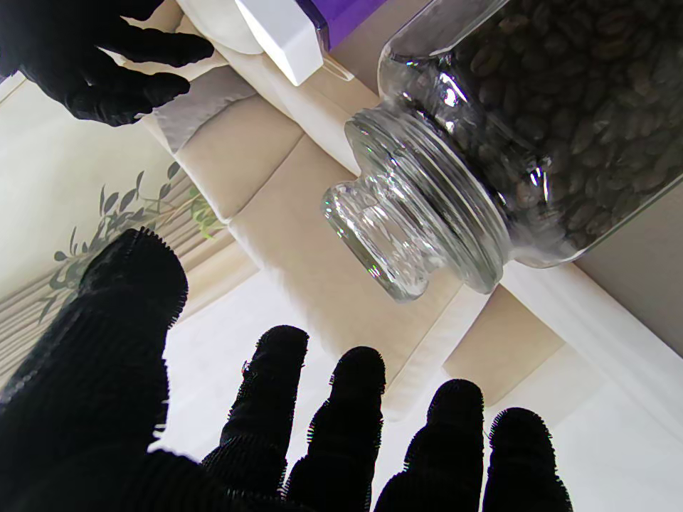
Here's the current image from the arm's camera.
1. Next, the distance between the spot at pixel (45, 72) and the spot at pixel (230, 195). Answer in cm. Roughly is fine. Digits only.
38
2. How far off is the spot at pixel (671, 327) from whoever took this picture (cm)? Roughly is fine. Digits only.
35
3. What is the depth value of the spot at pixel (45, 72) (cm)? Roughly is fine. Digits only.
24
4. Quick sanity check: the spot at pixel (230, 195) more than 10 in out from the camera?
Yes.
